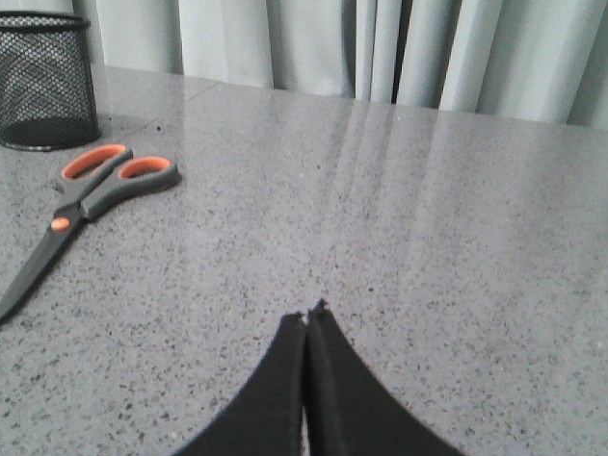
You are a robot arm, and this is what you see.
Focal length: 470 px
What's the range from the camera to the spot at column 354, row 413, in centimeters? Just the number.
7.2

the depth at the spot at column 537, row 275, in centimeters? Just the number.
28.5

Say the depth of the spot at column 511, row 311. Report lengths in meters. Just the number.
0.253

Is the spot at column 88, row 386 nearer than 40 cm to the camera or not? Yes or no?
Yes.

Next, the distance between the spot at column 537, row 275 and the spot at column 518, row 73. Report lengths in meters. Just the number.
0.404

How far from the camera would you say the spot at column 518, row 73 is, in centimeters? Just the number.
59.5

